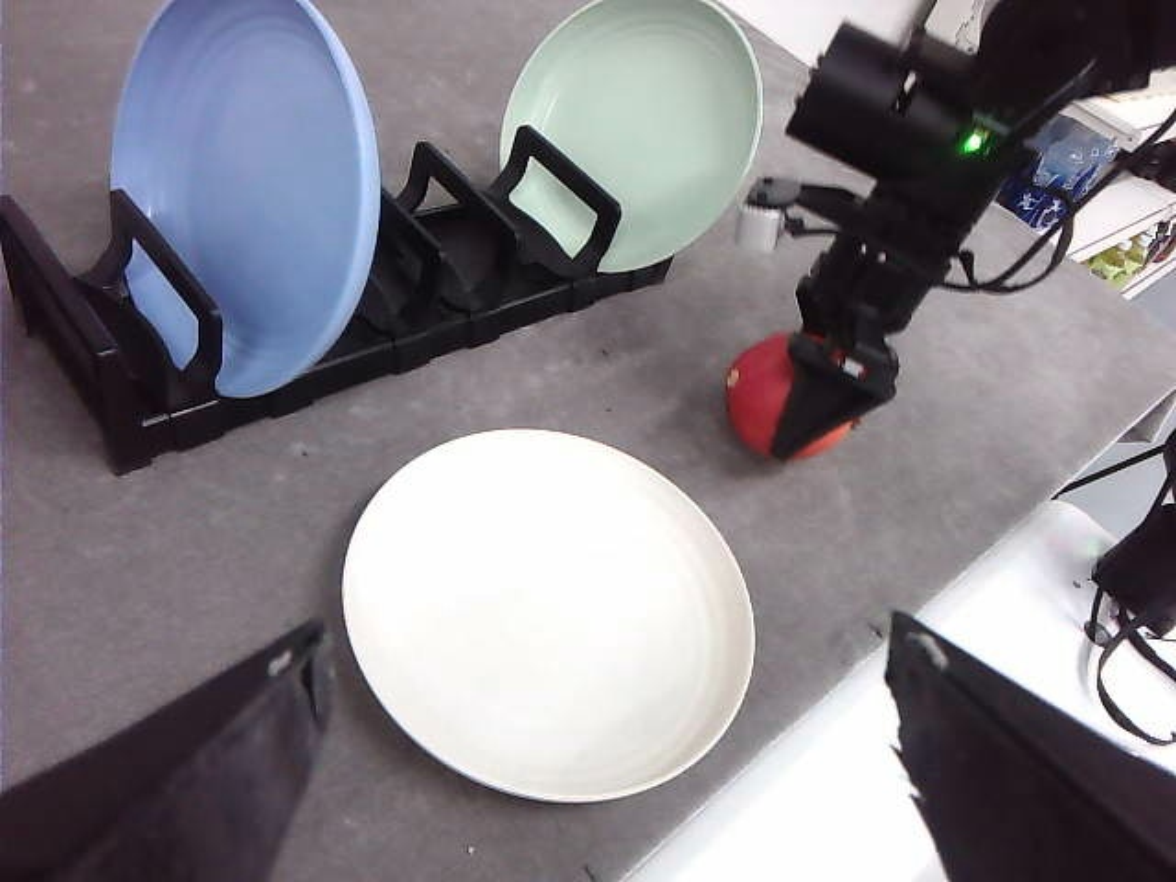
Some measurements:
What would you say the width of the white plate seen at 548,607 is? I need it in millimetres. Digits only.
199
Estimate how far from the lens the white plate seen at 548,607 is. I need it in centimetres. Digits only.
42.2
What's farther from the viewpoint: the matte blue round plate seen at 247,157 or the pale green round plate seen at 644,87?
pale green round plate
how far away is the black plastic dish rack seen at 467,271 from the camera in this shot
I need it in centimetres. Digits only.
55.1
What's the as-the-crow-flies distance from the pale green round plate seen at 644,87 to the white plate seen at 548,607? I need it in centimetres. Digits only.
39.6
